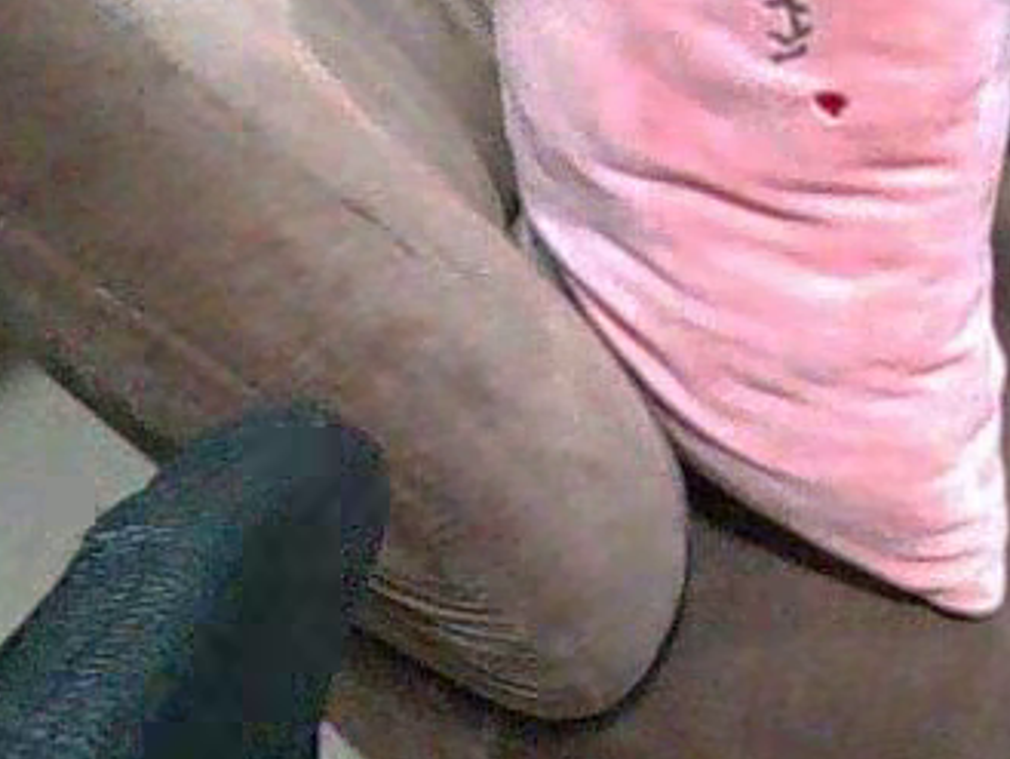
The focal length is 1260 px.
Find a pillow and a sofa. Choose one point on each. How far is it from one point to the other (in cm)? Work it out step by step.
Pillow: at (775, 136), depth ≈ 40.5 cm
Sofa: at (118, 136), depth ≈ 37.5 cm
Offset across the image ≈ 20.0 cm
Depth offset = 40.5 - 37.5 = 3.0 cm
Distance = √(offset across the image² + depth offset²) = √(20.0² + 3.0²) = 20.2 cm
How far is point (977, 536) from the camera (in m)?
0.490
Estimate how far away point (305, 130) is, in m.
0.405
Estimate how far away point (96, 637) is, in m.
0.065
